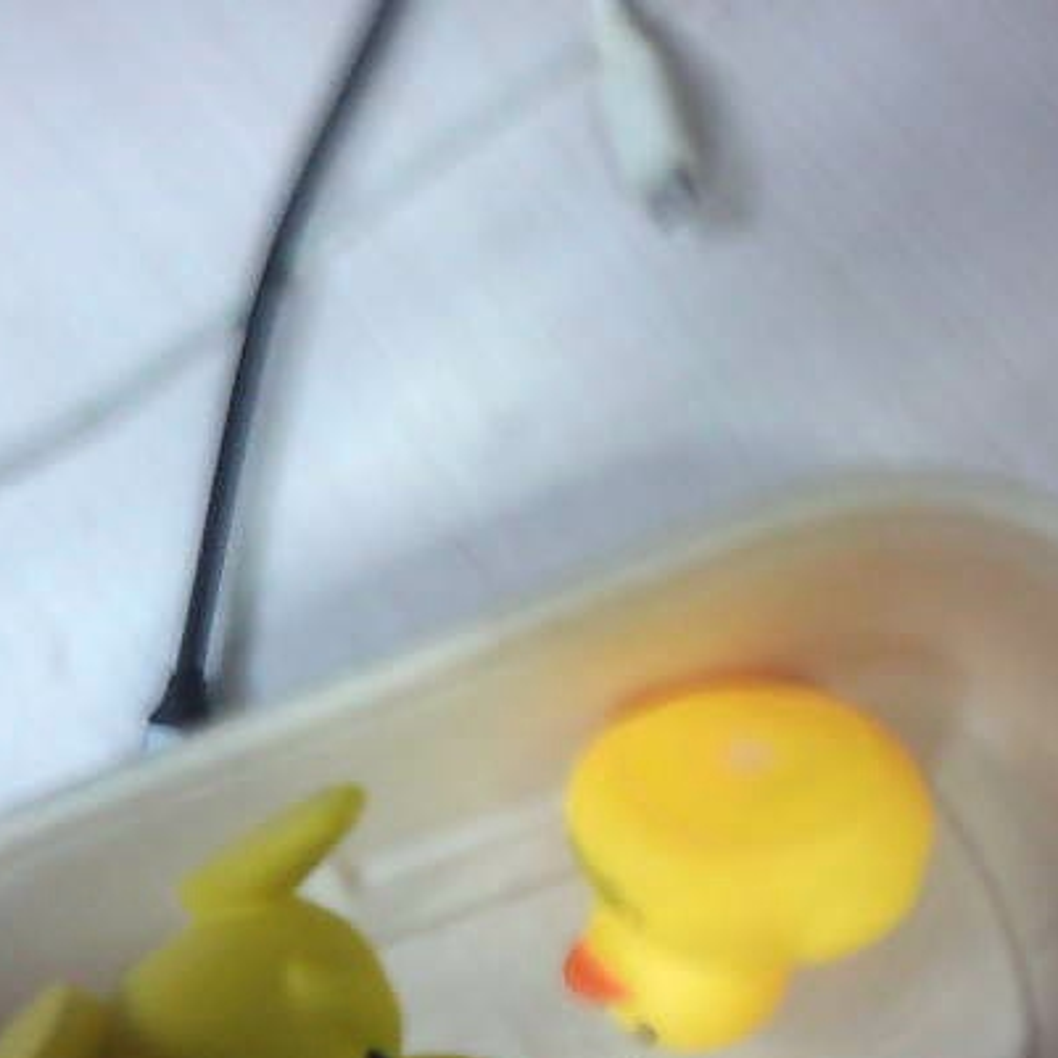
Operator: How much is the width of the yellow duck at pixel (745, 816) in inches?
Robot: 1.8 inches
